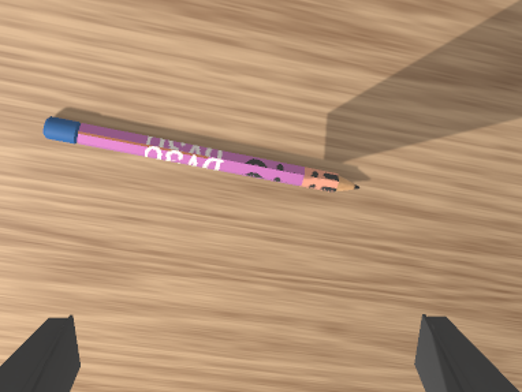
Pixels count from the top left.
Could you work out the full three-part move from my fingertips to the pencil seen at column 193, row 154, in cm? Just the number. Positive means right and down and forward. (-1.9, -2.7, +6.1)
